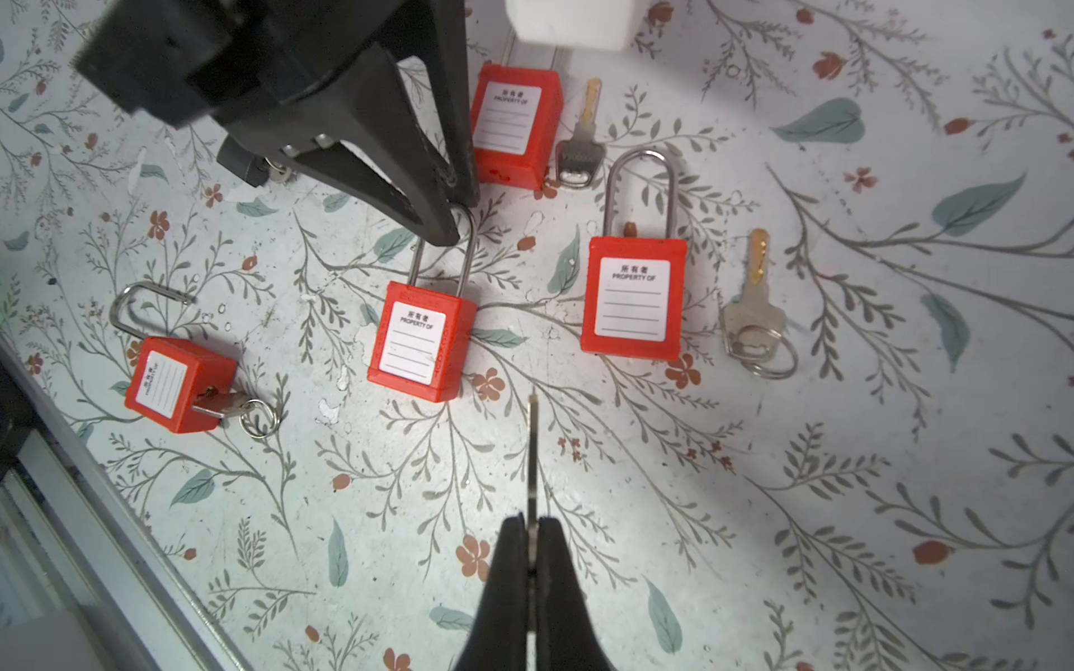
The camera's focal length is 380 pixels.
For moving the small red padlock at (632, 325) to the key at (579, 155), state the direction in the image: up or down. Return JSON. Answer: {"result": "up"}
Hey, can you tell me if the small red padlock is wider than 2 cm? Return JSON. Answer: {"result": true}
